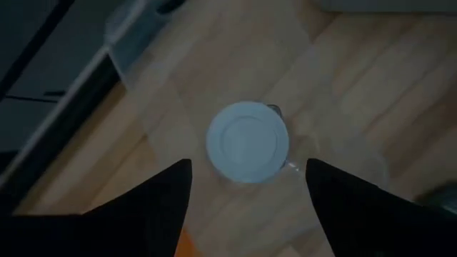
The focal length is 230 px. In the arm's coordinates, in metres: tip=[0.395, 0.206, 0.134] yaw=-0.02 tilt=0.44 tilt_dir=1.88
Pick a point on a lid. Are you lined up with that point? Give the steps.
Lid: at (248, 141)
Spot straight below the gripper: (253, 168)
Error right in the picture: about -0.002 m
Error up in the picture: about 0.014 m
Picture right, in the arm's axes = (cos(yaw), sin(yaw)) = (cos(-0.02), sin(-0.02)) = (1.000, -0.020)
Picture up, in the arm's axes = (-sin(yaw), cos(yaw)) = (0.020, 1.000)
Move = error right * picture right + error up * picture up = -0.002 * (1.000, -0.020) + 0.014 * (0.020, 1.000) = (-0.002, 0.014) m
Target = tip + move = (0.395, 0.206) + (-0.002, 0.014) = (0.393, 0.220) m
Distance to move = sqrt((-0.002)^2 + 0.014^2) = 0.014 m
Lined up (within 0.02 m)? 0.014 < 0.02, so yes
